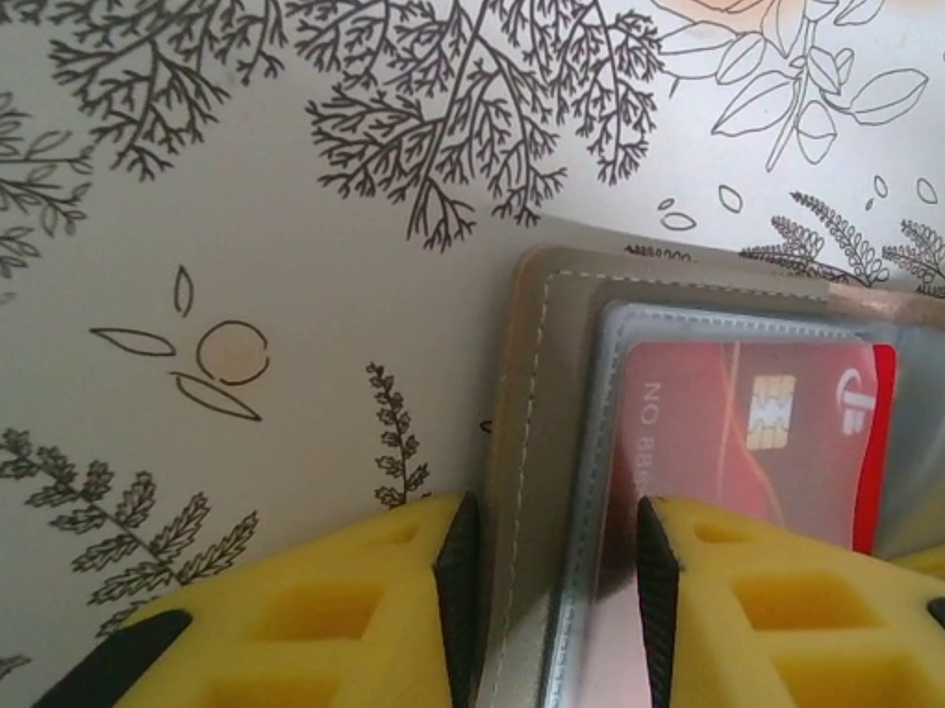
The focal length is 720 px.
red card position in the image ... (x=743, y=430)
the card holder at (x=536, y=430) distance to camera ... 9 centimetres
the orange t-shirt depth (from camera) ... no orange t-shirt in this image
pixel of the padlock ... no padlock visible
